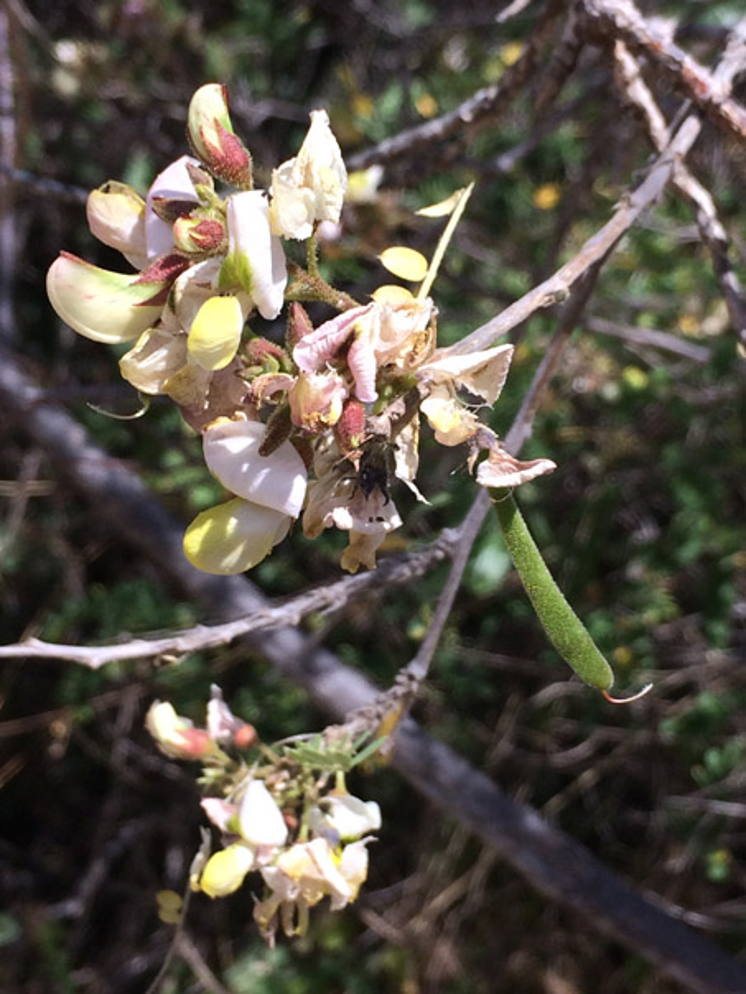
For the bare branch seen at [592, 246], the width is 0.004 m.
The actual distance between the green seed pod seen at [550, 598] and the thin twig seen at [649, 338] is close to 0.231 m.
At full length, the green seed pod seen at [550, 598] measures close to 0.029 m.
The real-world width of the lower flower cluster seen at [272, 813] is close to 0.039 m.
